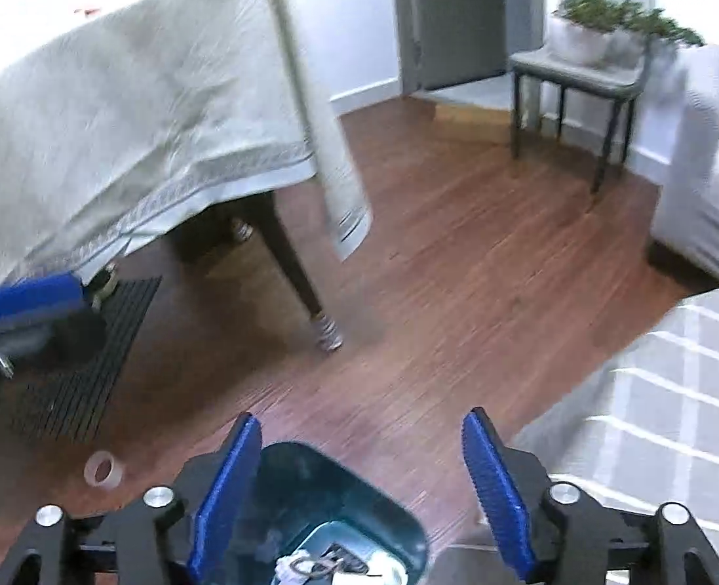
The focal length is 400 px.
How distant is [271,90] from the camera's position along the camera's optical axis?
42.0cm

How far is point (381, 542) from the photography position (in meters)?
0.545

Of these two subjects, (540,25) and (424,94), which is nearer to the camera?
(540,25)

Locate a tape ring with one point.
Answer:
[101,469]

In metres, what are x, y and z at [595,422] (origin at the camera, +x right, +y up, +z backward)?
(0.102, -0.055, -0.146)

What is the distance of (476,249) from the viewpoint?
1.041m

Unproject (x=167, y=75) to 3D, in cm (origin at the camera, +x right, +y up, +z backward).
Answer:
(-20.7, 23.7, -35.6)

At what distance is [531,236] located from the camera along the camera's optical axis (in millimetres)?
1055

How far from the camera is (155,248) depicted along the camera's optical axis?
4.119 ft

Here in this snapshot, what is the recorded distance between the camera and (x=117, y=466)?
0.661 m

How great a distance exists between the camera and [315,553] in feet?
1.781

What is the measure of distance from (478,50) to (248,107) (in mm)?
2411

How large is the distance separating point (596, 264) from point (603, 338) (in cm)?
26.0

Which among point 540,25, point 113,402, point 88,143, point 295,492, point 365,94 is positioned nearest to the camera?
point 88,143

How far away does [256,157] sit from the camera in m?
0.458

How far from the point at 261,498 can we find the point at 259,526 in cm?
7.5

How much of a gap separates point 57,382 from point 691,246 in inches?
67.17

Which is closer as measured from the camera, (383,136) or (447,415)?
(447,415)
